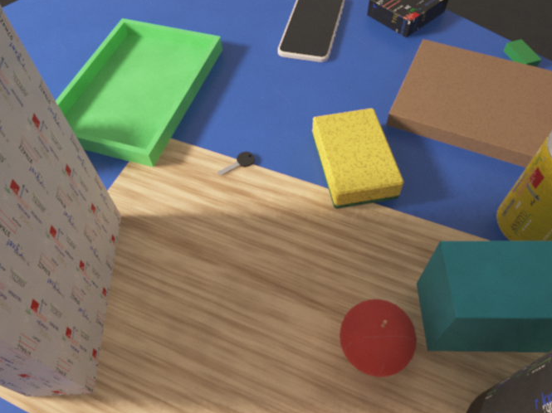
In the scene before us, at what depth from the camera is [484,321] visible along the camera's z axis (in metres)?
0.345

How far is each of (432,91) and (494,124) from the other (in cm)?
8.1

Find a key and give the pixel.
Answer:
[241, 162]

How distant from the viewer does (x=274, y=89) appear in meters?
0.597

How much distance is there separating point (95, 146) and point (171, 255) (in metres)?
0.170

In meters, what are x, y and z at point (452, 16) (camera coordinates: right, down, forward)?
(0.253, -0.274, 0.669)

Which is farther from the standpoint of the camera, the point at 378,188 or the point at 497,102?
the point at 497,102

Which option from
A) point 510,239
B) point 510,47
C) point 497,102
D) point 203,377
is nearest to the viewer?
point 203,377

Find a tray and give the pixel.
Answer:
(137, 89)

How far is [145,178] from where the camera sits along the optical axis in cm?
52.3

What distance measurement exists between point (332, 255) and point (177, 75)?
325mm

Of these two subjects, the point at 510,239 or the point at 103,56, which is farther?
the point at 103,56

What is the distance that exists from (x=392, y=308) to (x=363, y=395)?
8.0 centimetres

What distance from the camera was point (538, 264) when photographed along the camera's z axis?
1.183 ft

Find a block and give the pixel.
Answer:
[521,53]

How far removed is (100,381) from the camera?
40.4 cm

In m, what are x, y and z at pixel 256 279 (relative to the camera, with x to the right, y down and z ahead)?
(-0.020, 0.071, 0.453)

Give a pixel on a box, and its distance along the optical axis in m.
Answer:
(508, 294), 0.348 m

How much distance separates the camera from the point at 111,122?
568 millimetres

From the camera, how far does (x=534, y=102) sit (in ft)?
1.785

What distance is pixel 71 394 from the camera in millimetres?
398
